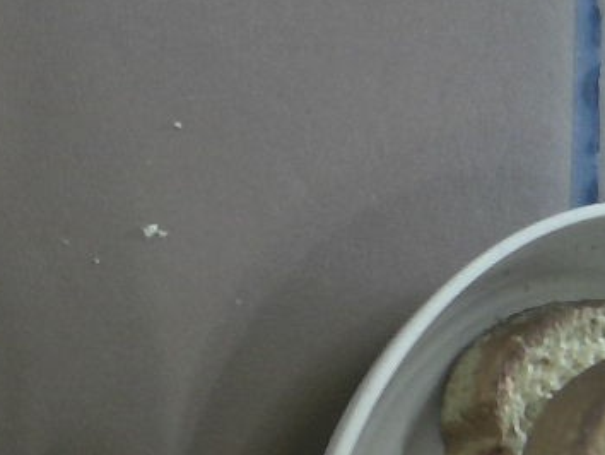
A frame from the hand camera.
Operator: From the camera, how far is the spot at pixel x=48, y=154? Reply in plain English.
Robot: About 15.9 centimeters from the camera.
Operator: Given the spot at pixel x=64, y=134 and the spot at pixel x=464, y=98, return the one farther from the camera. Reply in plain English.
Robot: The spot at pixel x=464, y=98 is the more distant one.
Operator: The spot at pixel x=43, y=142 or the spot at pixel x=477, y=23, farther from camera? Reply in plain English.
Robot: The spot at pixel x=477, y=23 lies farther out.
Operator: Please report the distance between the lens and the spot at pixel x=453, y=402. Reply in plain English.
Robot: Around 18.4 centimeters.
